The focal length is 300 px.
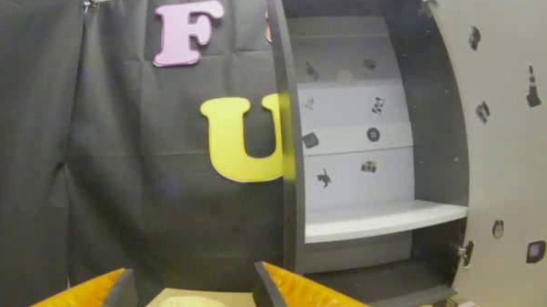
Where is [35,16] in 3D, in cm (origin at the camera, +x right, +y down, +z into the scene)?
(-86.0, -57.9, 71.1)

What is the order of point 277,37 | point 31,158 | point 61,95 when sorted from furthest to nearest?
point 61,95, point 31,158, point 277,37

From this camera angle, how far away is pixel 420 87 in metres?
0.727

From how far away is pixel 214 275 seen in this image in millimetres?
954

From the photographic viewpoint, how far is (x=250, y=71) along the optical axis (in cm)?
102.4

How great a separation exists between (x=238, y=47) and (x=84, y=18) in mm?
782

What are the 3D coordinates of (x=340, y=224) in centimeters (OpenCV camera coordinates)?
(15.0, 17.0, 60.6)

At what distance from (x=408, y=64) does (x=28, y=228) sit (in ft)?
4.248

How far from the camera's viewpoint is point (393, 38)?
2.719 feet

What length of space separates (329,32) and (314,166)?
1.546 ft

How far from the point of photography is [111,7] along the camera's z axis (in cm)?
104.6

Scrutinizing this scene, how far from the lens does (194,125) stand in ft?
3.188

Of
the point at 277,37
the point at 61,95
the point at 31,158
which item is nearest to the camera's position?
the point at 277,37

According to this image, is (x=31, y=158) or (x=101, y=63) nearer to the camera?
(x=31, y=158)

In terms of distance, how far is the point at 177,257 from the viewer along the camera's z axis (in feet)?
3.084

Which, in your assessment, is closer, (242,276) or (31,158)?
(31,158)

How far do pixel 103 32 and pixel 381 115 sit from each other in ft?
3.801

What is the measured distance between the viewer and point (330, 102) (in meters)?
0.831

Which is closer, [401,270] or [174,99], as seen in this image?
[401,270]

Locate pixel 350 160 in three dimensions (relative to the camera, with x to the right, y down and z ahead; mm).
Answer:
(218, 27, 815)

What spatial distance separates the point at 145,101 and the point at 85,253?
0.705 m

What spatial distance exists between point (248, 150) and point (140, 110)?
16.60 inches

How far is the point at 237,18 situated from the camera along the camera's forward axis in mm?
1084
